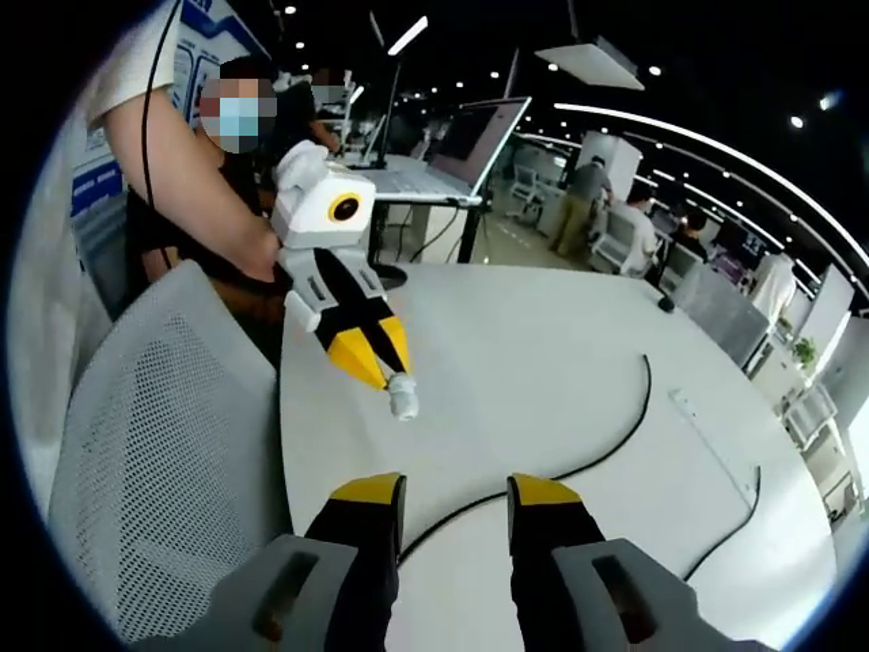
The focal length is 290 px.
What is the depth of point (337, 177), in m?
0.171
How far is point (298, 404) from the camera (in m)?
0.263
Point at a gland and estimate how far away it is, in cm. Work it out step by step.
Pixel: (401, 398)
Edge pixels: (399, 373), (406, 420)
Size in pixels = √((406 − 399)² + (420 − 373)²) = 48 px
Actual size ≈ 3.4 cm
Depth = focal length × actual size / size in pixels = 290 × 3.4 / 48 = 20.5 cm
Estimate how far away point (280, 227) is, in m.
0.186
